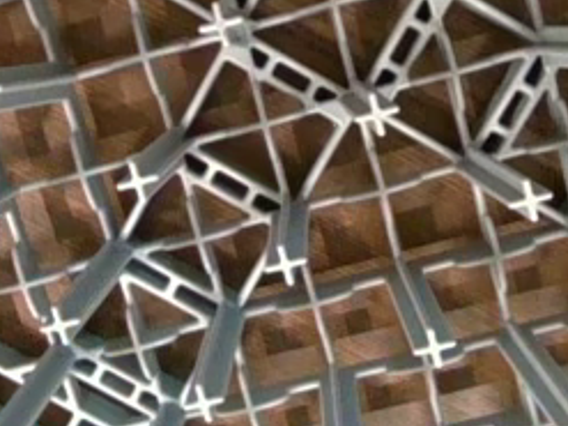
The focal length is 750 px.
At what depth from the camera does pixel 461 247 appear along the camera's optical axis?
0.32 meters

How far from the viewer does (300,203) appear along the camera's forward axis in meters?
0.30

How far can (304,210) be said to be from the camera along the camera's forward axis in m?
0.30

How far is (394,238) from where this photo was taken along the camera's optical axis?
0.31 meters

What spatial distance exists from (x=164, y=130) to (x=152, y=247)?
0.159ft

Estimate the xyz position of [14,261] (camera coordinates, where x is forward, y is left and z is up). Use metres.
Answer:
(0.309, 0.111, -0.020)

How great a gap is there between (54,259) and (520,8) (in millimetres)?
219

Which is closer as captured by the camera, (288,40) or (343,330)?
(288,40)

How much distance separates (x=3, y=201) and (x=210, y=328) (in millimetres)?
97

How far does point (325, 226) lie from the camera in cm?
31.7

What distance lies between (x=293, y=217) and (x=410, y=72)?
0.241ft

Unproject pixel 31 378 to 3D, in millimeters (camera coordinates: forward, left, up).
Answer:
(292, 98, -64)

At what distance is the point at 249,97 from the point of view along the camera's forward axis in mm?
300

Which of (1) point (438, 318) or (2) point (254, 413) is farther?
(2) point (254, 413)

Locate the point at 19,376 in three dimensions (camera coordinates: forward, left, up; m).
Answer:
(0.324, 0.114, -0.070)

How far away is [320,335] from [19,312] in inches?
5.18

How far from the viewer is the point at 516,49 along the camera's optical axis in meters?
0.29

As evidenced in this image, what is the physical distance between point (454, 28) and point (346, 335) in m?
0.14

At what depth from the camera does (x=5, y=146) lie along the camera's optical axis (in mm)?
311

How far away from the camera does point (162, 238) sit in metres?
0.31
